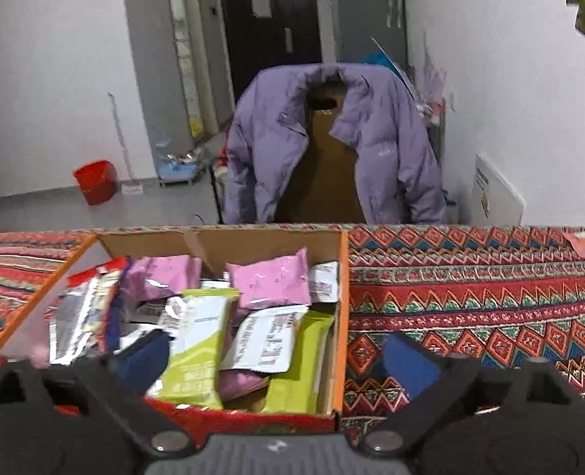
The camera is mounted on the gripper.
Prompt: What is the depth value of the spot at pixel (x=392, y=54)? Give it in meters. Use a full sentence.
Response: From the lens, the spot at pixel (x=392, y=54) is about 2.441 m away.

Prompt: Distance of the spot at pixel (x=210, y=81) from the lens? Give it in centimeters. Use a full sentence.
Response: The camera sees the spot at pixel (x=210, y=81) at a depth of 381.8 cm.

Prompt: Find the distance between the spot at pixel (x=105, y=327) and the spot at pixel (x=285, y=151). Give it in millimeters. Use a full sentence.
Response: In the real scene, the spot at pixel (x=105, y=327) and the spot at pixel (x=285, y=151) are separated by 831 mm, point to point.

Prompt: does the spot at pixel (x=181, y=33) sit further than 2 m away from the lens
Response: Yes

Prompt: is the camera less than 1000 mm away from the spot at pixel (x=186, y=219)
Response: No

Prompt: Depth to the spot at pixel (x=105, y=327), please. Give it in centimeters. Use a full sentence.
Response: Looking through the camera, the spot at pixel (x=105, y=327) is about 30.4 cm away.

